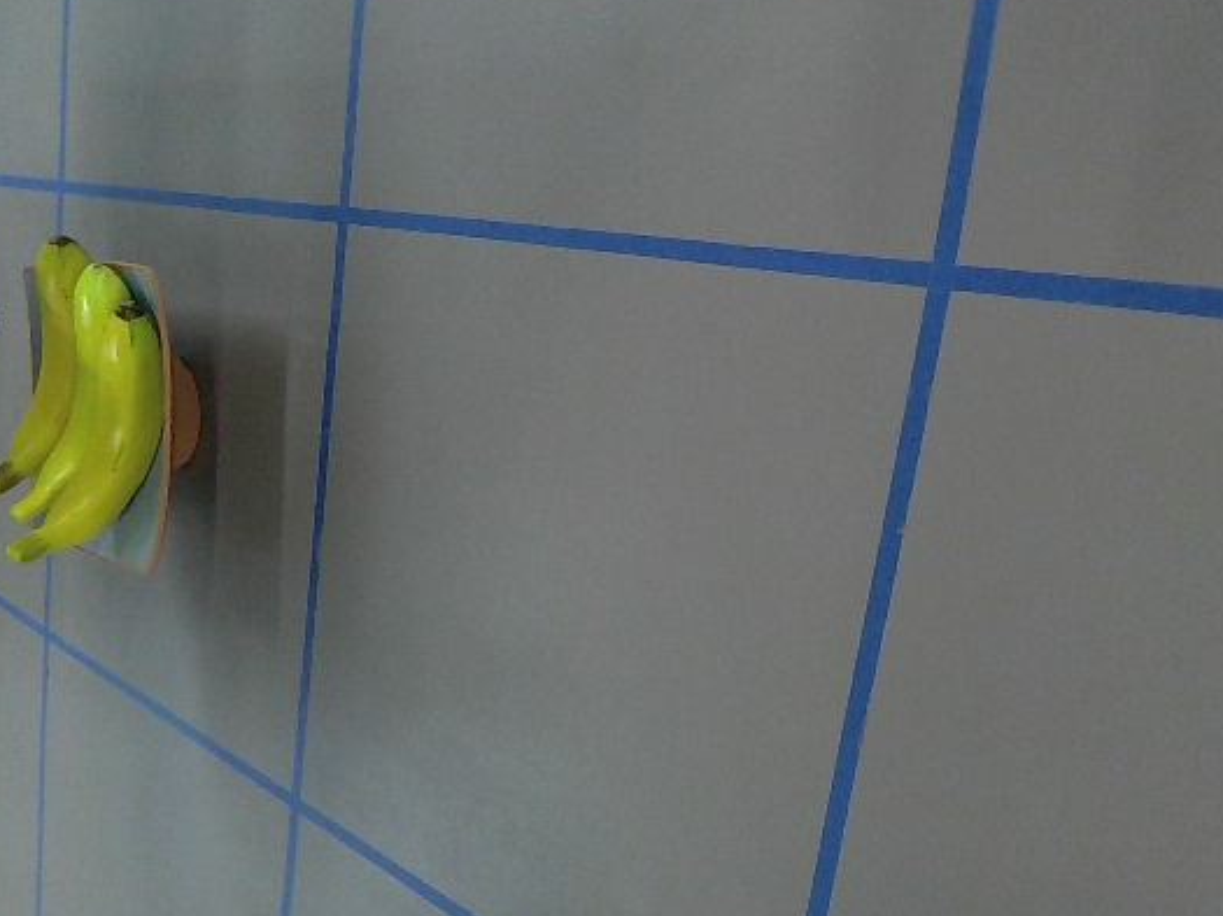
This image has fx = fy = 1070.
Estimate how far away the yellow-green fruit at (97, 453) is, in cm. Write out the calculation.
Physical size ≈ 18.0 cm
Edges: (66, 547), (145, 313)
Size in the image = √((145 − 66)² + (547 − 313)²) = 247 px
Depth = focal length × physical size / size in the image = 1070 × 18.0 / 247 = 78.0 cm
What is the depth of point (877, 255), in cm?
44.9
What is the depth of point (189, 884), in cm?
85.7
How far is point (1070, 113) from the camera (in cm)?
39.6
